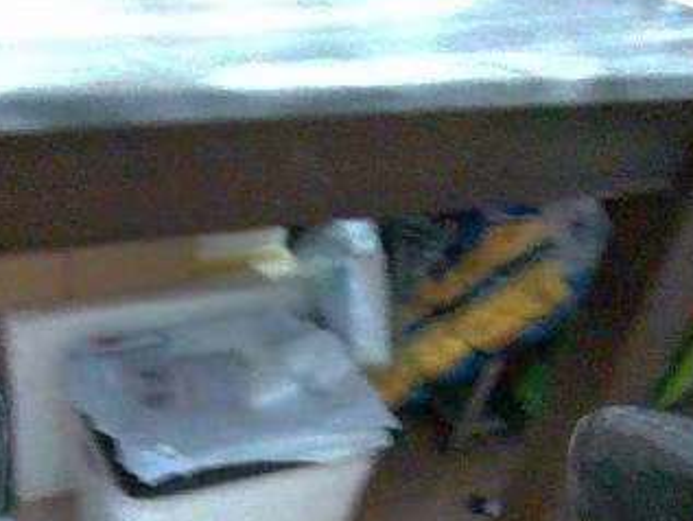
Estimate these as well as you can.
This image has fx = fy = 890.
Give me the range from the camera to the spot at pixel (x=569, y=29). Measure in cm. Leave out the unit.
62.4
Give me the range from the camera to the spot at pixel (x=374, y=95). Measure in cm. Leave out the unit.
46.8
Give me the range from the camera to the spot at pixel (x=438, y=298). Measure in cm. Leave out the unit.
111.2
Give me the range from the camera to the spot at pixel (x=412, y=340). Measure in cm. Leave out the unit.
113.0
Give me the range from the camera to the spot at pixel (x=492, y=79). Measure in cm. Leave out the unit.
50.5
